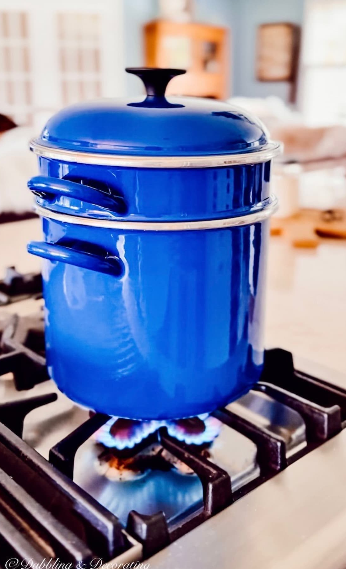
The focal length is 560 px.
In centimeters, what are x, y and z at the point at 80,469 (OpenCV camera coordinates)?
(-8, 16, 48)

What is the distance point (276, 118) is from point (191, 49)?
2.82 metres

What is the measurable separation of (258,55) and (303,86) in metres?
0.66

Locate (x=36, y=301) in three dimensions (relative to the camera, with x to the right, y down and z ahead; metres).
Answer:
(-0.20, 0.02, 0.83)

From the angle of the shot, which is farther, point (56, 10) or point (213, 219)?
point (56, 10)

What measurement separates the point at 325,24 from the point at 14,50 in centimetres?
321

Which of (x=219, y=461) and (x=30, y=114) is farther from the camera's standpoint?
(x=30, y=114)

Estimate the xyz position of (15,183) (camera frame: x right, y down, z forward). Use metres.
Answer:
(-0.39, -0.25, 1.40)

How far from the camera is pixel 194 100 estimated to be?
0.47 m

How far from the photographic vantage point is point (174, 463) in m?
0.48

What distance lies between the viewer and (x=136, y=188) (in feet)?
1.29

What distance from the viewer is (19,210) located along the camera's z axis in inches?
51.9

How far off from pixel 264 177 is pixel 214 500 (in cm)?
25

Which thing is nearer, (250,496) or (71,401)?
(250,496)

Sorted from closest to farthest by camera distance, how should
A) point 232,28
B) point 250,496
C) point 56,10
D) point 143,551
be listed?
1. point 143,551
2. point 250,496
3. point 56,10
4. point 232,28

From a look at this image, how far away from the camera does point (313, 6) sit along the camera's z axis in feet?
19.2

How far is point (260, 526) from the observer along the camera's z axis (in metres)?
0.39

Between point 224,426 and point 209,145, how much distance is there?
273 millimetres

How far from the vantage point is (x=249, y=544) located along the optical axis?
37cm

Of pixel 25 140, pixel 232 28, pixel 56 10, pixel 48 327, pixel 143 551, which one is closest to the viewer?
pixel 143 551

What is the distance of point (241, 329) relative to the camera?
0.46 meters

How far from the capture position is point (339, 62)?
5812mm

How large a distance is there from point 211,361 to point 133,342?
0.21 feet
